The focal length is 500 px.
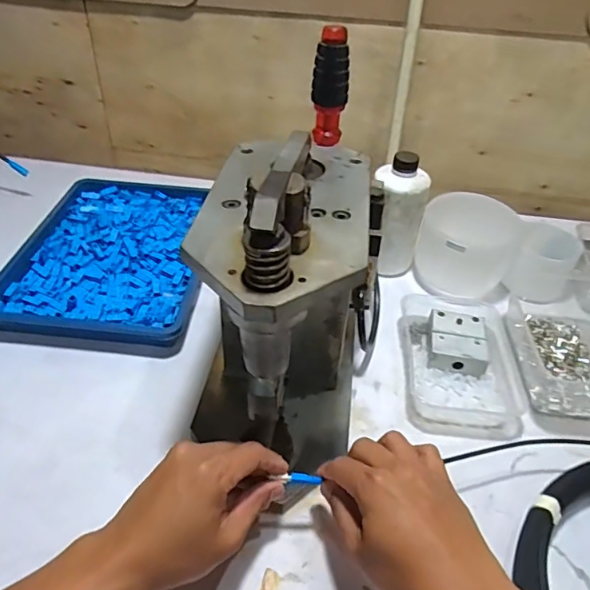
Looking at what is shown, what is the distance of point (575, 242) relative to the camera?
25.17 inches

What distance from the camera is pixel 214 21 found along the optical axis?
816 mm

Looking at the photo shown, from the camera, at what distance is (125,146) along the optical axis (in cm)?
99.7

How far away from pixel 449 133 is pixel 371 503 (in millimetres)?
720

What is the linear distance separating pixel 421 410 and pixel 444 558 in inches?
8.68

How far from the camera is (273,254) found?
12.37 inches

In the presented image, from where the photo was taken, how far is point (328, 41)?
17.76 inches

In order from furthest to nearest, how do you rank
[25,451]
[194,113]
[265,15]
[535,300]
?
[194,113] > [265,15] > [535,300] > [25,451]

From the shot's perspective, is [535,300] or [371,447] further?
[535,300]

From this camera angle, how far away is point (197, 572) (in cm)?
33.6

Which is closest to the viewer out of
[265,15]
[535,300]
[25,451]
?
[25,451]

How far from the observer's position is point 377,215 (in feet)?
1.635

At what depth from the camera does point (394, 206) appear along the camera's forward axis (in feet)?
2.032

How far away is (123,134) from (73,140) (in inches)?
4.16

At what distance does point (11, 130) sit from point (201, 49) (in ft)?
1.432

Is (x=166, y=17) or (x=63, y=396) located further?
(x=166, y=17)

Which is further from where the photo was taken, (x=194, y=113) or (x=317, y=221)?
(x=194, y=113)

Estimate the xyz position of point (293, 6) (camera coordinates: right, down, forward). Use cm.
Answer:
(-0.2, -44.5, 77.6)

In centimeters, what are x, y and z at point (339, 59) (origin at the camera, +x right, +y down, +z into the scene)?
(4.1, -21.6, 46.0)

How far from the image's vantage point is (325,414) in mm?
505

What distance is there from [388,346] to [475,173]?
469mm

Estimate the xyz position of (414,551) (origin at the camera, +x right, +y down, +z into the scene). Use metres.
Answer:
(0.076, 0.163, 0.319)

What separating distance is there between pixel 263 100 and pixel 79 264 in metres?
0.443
